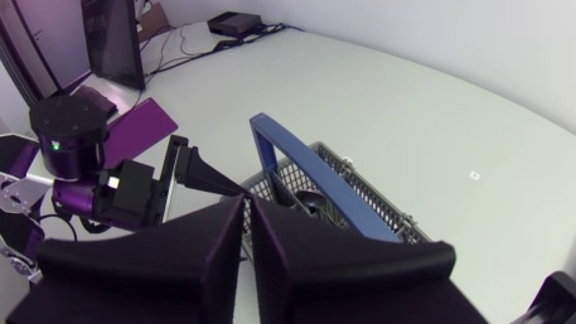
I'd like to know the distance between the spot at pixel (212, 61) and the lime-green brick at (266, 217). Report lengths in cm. no lime-green brick visible
If I'm looking through this camera, how far away is the basket at (349, 198)? Report lengths in cm. 19.4
Estimate the distance between the camera and the spot at pixel (204, 47). Report lengths in cm. 99.9
